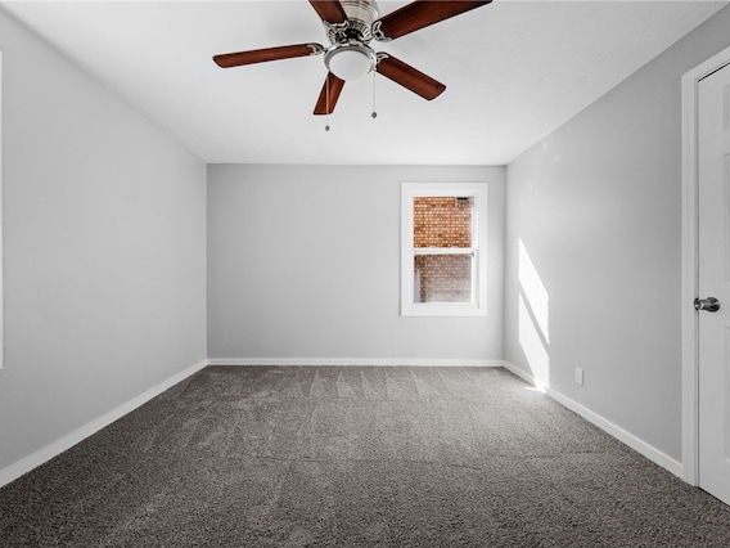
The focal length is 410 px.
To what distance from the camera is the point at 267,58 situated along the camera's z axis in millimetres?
1953

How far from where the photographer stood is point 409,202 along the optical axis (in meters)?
4.85

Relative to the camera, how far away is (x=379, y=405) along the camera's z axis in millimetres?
3347

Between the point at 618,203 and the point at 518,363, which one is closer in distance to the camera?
the point at 618,203

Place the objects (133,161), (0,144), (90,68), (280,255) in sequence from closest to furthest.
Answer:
(0,144), (90,68), (133,161), (280,255)

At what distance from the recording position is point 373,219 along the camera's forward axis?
4835mm

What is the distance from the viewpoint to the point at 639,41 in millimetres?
2303

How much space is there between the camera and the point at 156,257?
3.59m

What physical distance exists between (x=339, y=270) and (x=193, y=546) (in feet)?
11.3

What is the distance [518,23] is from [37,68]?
2.63 m

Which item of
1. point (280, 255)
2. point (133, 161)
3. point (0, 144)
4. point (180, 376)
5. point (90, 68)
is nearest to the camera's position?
point (0, 144)

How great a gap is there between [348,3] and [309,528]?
225cm

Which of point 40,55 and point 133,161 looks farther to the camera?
point 133,161

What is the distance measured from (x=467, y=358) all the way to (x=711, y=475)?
9.28ft

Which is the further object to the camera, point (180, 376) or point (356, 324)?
point (356, 324)

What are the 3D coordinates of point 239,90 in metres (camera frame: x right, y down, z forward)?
(-0.89, -1.30, 2.88)

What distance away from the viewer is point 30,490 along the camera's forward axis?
1965mm

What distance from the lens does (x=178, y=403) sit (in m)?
3.35

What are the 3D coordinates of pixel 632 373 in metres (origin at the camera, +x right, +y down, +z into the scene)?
(1.70, 0.63, 2.64)

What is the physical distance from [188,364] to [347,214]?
7.92ft

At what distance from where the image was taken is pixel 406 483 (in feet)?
6.89

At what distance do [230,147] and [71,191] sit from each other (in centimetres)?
188

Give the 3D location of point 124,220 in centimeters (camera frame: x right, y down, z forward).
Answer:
(-185, -41, 309)
